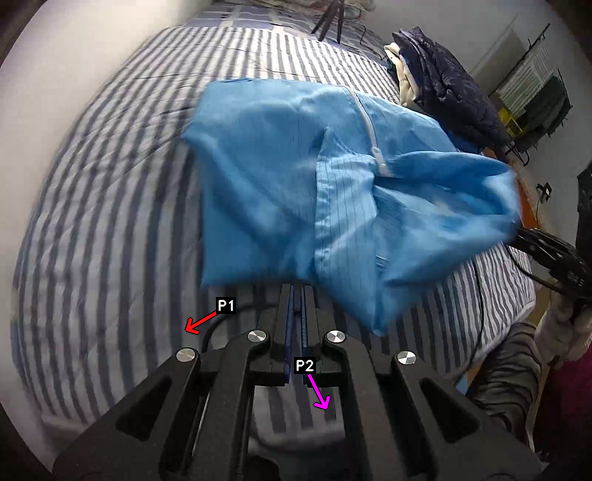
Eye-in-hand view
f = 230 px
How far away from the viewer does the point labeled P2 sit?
147 mm

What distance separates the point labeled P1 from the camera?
145 mm

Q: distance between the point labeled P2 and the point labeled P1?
127 mm

